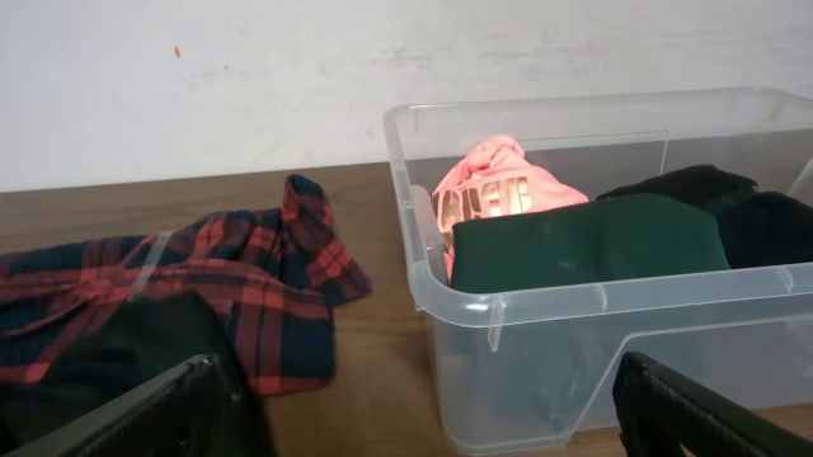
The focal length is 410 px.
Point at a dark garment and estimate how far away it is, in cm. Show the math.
Position in the image: (630, 236)
Opposite edges: (456, 254), (716, 228)
Span in the image = sqrt((716 - 456)^2 + (254 - 228)^2) = 261 px
Real span ≈ 17.0 cm
Depth = focal length * real span / span in the image = 410 * 17.0 / 261 = 26.7 cm
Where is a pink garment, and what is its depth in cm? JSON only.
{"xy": [492, 185], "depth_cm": 36.9}
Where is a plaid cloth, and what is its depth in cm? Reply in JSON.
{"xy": [272, 271], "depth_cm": 33.6}
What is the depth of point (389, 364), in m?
0.307
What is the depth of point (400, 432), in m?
0.261
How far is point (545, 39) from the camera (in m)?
0.568
